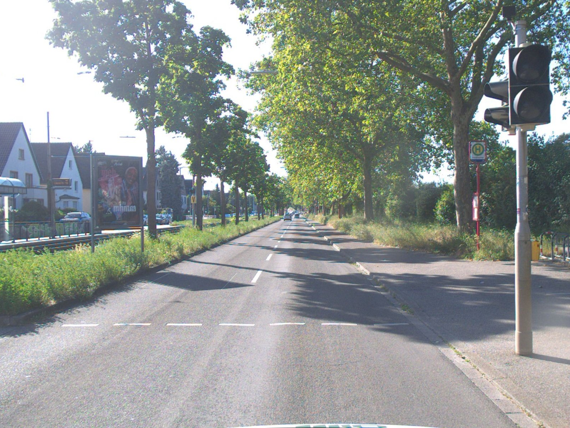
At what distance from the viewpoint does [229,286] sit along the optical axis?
12105 mm

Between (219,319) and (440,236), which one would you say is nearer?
(219,319)

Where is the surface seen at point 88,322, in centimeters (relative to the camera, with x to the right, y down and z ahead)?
(-278, 146, 827)

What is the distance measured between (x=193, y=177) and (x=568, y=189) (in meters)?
17.9

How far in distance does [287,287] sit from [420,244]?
10623 millimetres

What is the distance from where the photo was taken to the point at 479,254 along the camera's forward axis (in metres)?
15.7

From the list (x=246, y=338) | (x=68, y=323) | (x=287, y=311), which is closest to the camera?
(x=246, y=338)

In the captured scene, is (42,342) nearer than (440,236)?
Yes

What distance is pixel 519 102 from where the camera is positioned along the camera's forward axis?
18.5 ft

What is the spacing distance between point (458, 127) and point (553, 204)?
6.93 metres

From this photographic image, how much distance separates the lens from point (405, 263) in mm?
15820

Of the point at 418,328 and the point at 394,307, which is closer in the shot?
the point at 418,328

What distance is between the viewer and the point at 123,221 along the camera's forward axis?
16.2 m

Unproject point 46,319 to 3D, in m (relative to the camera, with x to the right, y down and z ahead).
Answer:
(-3.41, 1.44, 8.39)

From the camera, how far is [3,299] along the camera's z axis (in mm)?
8125

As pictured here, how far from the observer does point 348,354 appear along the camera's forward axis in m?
6.16

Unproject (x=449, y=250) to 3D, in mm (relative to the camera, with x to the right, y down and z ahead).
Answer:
(5304, 1120, 18309)

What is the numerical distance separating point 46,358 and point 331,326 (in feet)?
11.5

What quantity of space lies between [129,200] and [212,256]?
510 centimetres

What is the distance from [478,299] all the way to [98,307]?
245 inches

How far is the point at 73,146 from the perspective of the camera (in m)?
79.6

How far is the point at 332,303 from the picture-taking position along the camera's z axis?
9.60 meters

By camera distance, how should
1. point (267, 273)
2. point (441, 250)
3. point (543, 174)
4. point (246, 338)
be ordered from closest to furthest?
point (246, 338) → point (267, 273) → point (441, 250) → point (543, 174)
